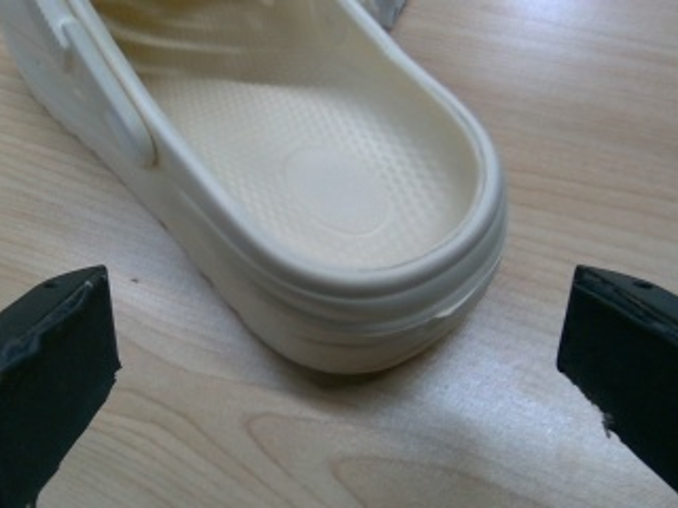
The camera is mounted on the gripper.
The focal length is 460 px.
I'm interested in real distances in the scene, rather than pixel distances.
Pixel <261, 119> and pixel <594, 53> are 15.7 cm apart.
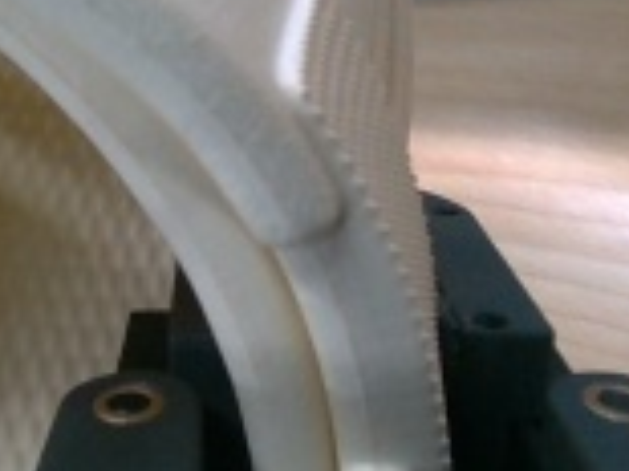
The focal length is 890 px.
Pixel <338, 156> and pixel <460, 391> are 2.7 cm apart.
